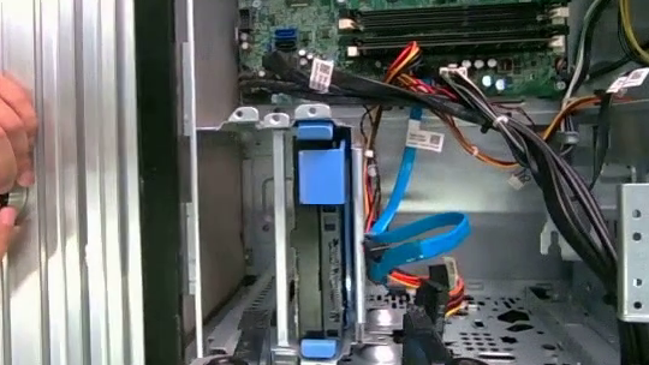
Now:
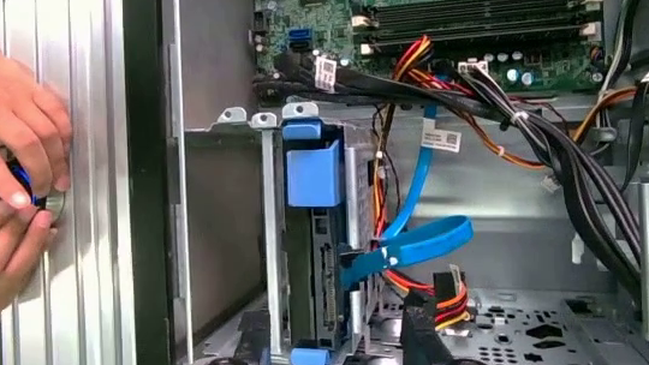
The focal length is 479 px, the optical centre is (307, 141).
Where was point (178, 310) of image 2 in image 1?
[187, 306]
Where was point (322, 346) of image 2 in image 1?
[329, 336]
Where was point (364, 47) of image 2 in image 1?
[352, 49]
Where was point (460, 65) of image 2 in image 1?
[442, 70]
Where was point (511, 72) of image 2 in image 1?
[486, 78]
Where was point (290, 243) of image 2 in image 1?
[299, 239]
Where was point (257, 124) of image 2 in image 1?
[269, 124]
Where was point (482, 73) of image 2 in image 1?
[464, 79]
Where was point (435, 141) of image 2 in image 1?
[419, 141]
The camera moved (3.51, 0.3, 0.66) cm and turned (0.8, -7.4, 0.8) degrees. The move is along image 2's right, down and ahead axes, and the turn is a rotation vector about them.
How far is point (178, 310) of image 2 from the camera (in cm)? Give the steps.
Match in image 1: (187, 306)
Lens distortion: small
Without the rotation = (187, 306) rotated by (-0.8, 7.4, -0.8) degrees = (253, 311)
Shift in x = 253 - 178 = 75 px
Pixels from centre = 253 - 307 = -54 px
Depth = (focal length * move right - pixels from centre * move ahead) / shift = (479 * 3.51 - (-54) * 0.66) / 75 = (1681.29 - (-35.64)) / 75 = 1716.93 / 75 = 22.9 cm
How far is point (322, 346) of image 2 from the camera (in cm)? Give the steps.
Match in image 1: (329, 336)
Lens distortion: small
Without the rotation = (329, 336) rotated by (-0.8, 7.4, -0.8) degrees = (395, 346)
Shift in x = 395 - 322 = 73 px
Pixels from centre = 395 - 307 = 88 px
Depth = (focal length * move right - pixels from centre * move ahead) / shift = (479 * 3.51 - 88 * 0.66) / 73 = (1681.29 - 58.08) / 73 = 1623.21 / 73 = 22.2 cm
